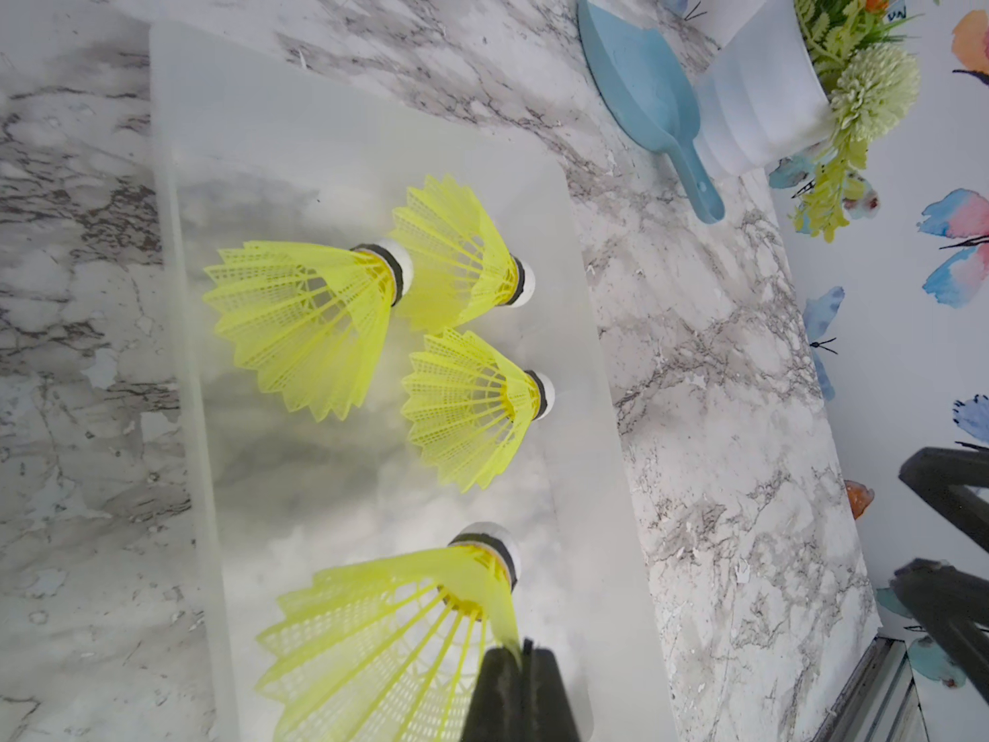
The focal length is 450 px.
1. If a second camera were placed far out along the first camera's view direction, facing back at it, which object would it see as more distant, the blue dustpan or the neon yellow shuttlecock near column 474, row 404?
The neon yellow shuttlecock.
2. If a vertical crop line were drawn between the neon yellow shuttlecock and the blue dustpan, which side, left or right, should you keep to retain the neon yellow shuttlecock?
Left.
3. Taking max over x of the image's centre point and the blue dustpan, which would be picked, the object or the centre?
The object.
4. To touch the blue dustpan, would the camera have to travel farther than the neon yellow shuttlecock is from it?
Yes.
